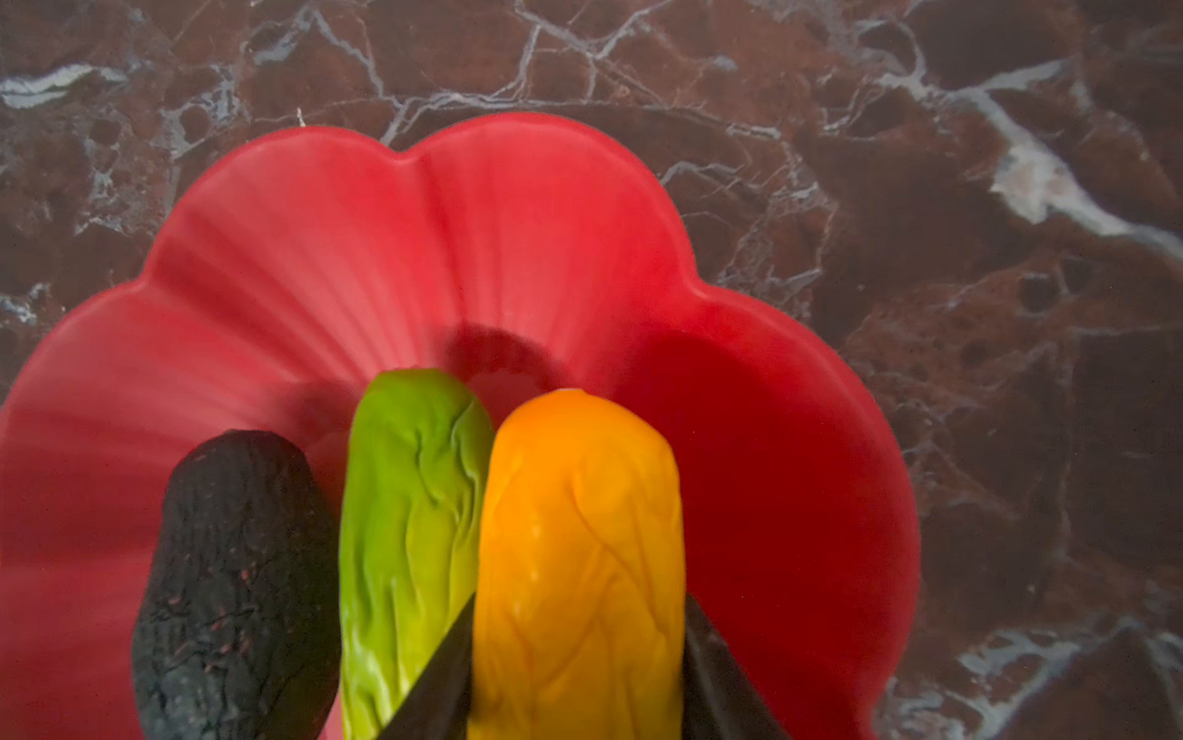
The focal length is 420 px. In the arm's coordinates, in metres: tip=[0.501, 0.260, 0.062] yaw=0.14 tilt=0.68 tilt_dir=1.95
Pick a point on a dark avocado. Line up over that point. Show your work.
Dark avocado: at (236, 638)
Spot straight below the gripper: (571, 610)
Offset right in the image: about -0.088 m
Offset up in the image: about -0.011 m
Image right, in the arm's axes = (cos(yaw), sin(yaw)) = (cos(0.14), sin(0.14)) = (0.990, 0.140)
Image up, in the arm's axes = (-sin(yaw), cos(yaw)) = (-0.140, 0.990)
Move = offset right * image right + offset up * image up = -0.088 * (0.990, 0.140) + (-0.011) * (-0.140, 0.990) = (-0.086, -0.023) m
Goal = tip + move = (0.501, 0.260) + (-0.086, -0.023) = (0.415, 0.237) m
Distance to move = sqrt((-0.086)^2 + (-0.023)^2) = 0.089 m
Already lined up (within 0.02 m)? 0.089 >= 0.02, so no
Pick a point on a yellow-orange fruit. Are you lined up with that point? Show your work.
Yellow-orange fruit: at (581, 576)
Spot straight below the gripper: (571, 610)
Offset right in the image: about 0.006 m
Offset up in the image: about 0.013 m
Image right, in the arm's axes = (cos(yaw), sin(yaw)) = (cos(0.14), sin(0.14)) = (0.990, 0.140)
Image up, in the arm's axes = (-sin(yaw), cos(yaw)) = (-0.140, 0.990)
Move = offset right * image right + offset up * image up = 0.006 * (0.990, 0.140) + 0.013 * (-0.140, 0.990) = (0.004, 0.014) m
Goal = tip + move = (0.501, 0.260) + (0.004, 0.014) = (0.505, 0.274) m
Distance to move = sqrt(0.004^2 + 0.014^2) = 0.015 m
Lined up (within 0.02 m)? 0.015 < 0.02, so yes
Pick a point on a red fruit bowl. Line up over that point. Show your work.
Red fruit bowl: at (495, 255)
Spot straight below the gripper: (571, 610)
Offset right in the image: about -0.026 m
Offset up in the image: about 0.088 m
Image right, in the arm's axes = (cos(yaw), sin(yaw)) = (cos(0.14), sin(0.14)) = (0.990, 0.140)
Image up, in the arm's axes = (-sin(yaw), cos(yaw)) = (-0.140, 0.990)
Move = offset right * image right + offset up * image up = -0.026 * (0.990, 0.140) + 0.088 * (-0.140, 0.990) = (-0.038, 0.083) m
Goal = tip + move = (0.501, 0.260) + (-0.038, 0.083) = (0.463, 0.343) m
Distance to move = sqrt((-0.038)^2 + 0.083^2) = 0.091 m
Already lined up (within 0.02 m)? 0.091 >= 0.02, so no
